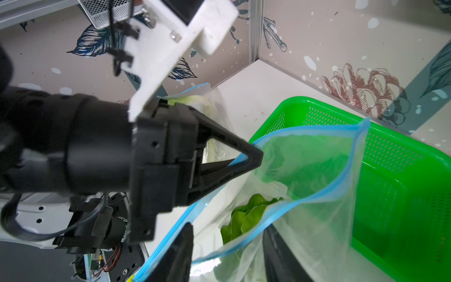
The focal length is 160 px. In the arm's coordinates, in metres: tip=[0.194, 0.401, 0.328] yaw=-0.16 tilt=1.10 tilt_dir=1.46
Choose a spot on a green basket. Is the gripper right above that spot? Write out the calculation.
Green basket: at (401, 232)
Where the gripper would land: (241, 255)
Gap right in the image: about 0.332 m
Gap up in the image: about 0.034 m
Image right, in the arm's axes = (cos(yaw), sin(yaw)) = (cos(-0.16), sin(-0.16)) = (0.987, -0.159)
Image up, in the arm's axes = (-sin(yaw), cos(yaw)) = (0.159, 0.987)
Move = gap right * image right + gap up * image up = 0.332 * (0.987, -0.159) + 0.034 * (0.159, 0.987) = (0.333, -0.019) m
New position = tip + move = (0.194, 0.401) + (0.333, -0.019) = (0.527, 0.382) m
Length of the move = sqrt(0.333^2 + (-0.019)^2) = 0.334 m
Lined up (within 0.02 m)? 0.334 >= 0.02, so no
